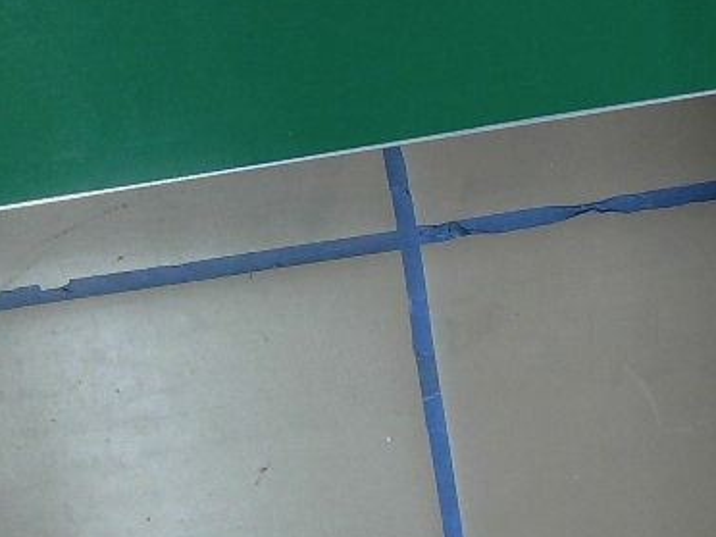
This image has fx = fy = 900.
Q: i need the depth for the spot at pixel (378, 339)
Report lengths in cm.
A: 46.9 cm.
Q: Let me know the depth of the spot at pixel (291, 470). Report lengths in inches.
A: 19.0 in.
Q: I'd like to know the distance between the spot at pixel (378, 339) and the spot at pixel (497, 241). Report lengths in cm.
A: 8.1 cm.
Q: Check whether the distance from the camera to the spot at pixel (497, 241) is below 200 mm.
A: No.
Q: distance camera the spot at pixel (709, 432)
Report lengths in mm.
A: 462 mm.
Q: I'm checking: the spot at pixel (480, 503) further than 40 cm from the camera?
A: Yes.
